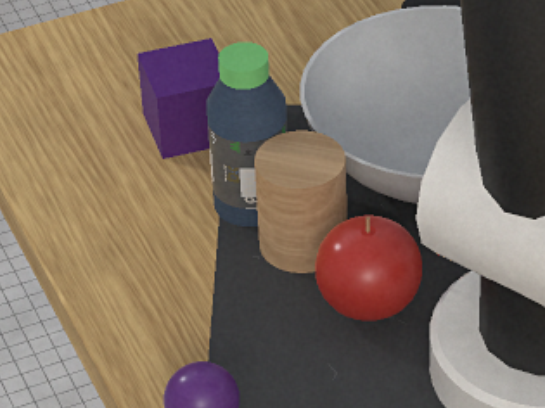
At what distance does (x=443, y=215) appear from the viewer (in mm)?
1198

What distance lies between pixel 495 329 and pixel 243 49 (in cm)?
24.3

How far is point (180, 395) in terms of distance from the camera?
124.1 centimetres

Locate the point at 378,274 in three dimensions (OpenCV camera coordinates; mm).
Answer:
(61, 41, 1293)

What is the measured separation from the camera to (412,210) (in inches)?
55.43

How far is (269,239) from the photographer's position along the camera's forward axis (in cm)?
136.2

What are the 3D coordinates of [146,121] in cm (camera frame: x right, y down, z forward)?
(-8.3, -5.4, 148.7)

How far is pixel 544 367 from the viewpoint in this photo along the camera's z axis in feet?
4.061

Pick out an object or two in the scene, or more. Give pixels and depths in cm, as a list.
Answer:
- bottle (241, 128): 135.1 cm
- ball (201, 400): 123.7 cm
- cylinder (298, 196): 132.7 cm
- cube (179, 94): 142.7 cm

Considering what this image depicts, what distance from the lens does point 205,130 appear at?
1451 millimetres

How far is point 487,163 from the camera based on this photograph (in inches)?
45.66

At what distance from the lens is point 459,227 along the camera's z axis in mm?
1194
